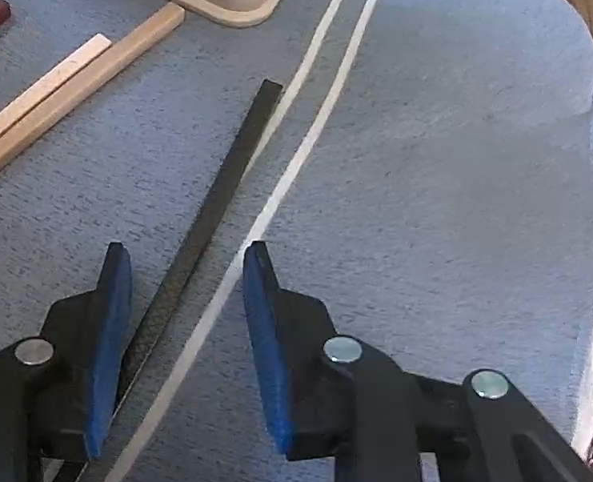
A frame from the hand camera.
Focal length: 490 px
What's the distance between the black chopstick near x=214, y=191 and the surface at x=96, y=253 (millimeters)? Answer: That's roughly 38 mm.
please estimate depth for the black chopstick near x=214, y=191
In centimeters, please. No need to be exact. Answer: 14 cm or so.
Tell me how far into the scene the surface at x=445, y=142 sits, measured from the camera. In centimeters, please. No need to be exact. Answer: Close to 17 cm.
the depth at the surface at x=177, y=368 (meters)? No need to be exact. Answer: Roughly 0.12 m from the viewpoint.
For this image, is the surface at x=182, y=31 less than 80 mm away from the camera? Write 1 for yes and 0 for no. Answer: 0
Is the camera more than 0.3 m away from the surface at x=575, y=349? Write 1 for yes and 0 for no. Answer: 0
